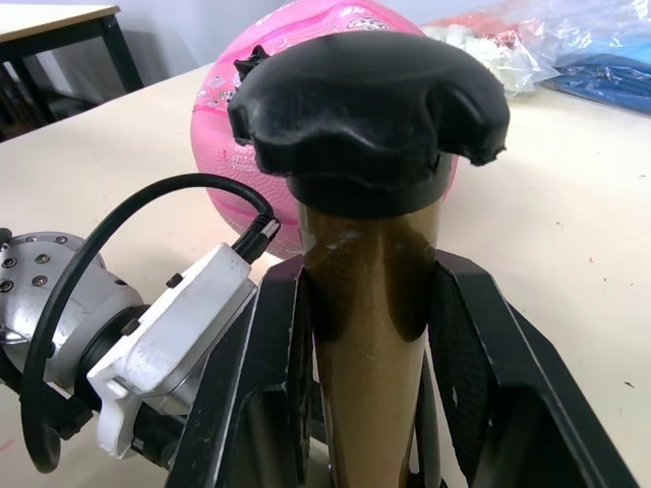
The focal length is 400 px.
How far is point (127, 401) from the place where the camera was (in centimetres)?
12.6

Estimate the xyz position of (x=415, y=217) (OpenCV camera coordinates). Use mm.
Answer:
(16, -4, 70)

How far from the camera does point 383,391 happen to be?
0.321ft

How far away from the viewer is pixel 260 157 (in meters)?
0.062

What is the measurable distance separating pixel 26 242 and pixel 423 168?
20.1 centimetres

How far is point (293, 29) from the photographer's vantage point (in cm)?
22.4

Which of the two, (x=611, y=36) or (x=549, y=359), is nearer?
(x=549, y=359)

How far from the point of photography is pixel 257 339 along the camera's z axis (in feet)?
0.209

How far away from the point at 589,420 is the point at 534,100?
502mm

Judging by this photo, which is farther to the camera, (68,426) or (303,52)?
(68,426)

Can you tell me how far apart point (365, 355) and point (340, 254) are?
28 mm

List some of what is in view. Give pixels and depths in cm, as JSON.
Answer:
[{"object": "black knob", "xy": [368, 106], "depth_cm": 5.9}, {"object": "gold tube", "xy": [368, 305], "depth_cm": 7.7}]

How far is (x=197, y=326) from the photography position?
0.115 meters

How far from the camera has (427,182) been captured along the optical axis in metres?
0.065

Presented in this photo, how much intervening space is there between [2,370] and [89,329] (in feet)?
0.134

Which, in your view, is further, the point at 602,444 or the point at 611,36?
the point at 611,36

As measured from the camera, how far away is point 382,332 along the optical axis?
8.3 centimetres

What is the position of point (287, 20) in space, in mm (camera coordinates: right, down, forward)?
(-22, -130, 231)
